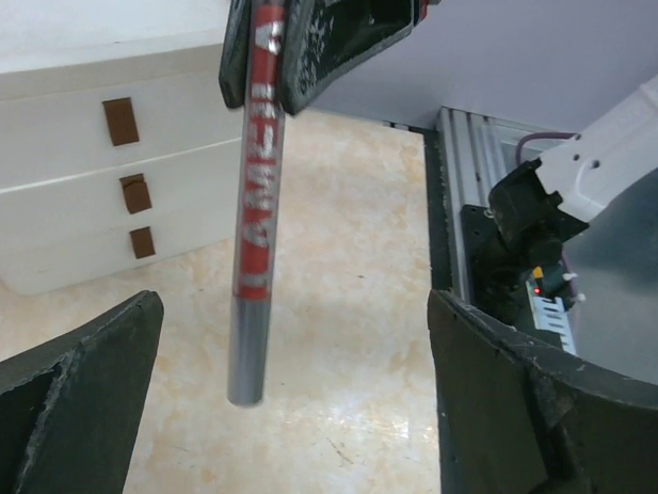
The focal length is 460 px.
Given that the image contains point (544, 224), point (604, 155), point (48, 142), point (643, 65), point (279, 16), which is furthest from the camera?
point (643, 65)

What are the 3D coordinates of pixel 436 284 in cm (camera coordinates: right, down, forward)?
(13.0, 4.5, 57.4)

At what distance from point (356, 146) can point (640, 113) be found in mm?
351

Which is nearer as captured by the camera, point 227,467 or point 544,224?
point 227,467

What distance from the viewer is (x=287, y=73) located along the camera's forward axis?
13.6cm

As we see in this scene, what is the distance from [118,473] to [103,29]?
0.326 metres

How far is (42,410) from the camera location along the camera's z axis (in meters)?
0.076

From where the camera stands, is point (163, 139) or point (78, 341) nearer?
point (78, 341)

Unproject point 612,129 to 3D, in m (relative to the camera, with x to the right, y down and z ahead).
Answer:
(0.248, -0.103, 0.420)

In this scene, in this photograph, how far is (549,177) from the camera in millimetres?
455

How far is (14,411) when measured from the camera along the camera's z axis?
0.224 feet

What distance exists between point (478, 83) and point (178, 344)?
0.594m

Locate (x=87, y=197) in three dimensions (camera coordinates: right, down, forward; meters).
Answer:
(-0.205, -0.042, 0.375)

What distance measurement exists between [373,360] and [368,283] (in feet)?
0.306

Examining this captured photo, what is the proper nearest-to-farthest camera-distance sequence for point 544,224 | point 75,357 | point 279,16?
1. point 75,357
2. point 279,16
3. point 544,224

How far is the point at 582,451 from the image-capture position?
0.237ft

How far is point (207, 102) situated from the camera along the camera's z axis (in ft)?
1.194

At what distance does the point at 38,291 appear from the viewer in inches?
17.29

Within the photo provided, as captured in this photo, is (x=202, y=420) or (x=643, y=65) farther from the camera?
(x=643, y=65)

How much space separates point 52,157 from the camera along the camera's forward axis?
329 mm

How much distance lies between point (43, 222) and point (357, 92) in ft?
1.764

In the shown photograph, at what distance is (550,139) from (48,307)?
30.23 inches

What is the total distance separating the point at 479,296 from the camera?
0.549m
